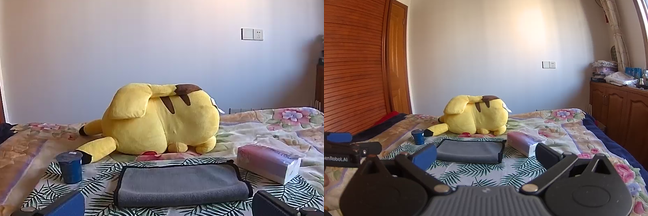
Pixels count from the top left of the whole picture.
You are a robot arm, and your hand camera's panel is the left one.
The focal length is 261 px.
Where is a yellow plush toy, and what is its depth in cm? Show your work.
Position in the image: (164, 123)
Endpoints: (145, 83), (150, 154)
Size in the image = √((150 − 145)² + (154 − 83)²) = 71 px
Real size ≈ 22.6 cm
Depth = focal length × real size ÷ size in the image = 261 × 22.6 ÷ 71 = 83.1 cm
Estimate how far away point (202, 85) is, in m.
1.849
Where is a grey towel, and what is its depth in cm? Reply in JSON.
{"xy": [182, 184], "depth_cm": 59.2}
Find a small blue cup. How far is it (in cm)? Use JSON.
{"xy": [70, 167], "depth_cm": 59.4}
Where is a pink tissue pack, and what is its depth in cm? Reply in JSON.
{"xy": [269, 163], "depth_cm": 61.1}
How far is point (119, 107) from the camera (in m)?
0.771
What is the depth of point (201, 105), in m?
0.834
